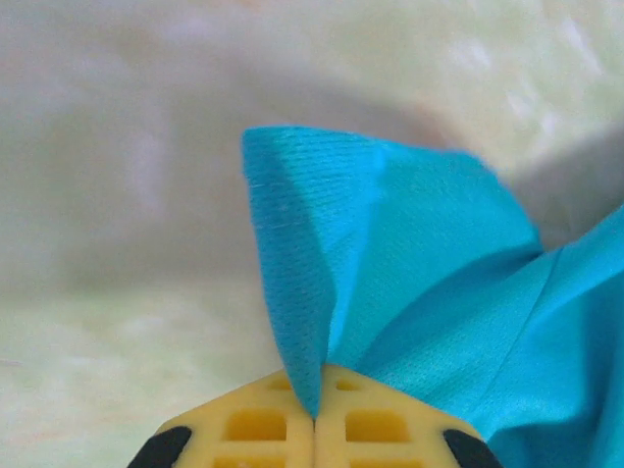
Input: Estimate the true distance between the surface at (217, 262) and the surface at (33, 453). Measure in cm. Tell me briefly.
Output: Taking depth into account, the surface at (217, 262) and the surface at (33, 453) are 8.9 centimetres apart.
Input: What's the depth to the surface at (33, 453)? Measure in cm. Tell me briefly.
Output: Looking through the camera, the surface at (33, 453) is about 13.3 centimetres away.
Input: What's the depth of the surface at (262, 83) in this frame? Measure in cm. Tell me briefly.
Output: The surface at (262, 83) appears at a camera distance of 14.0 centimetres.
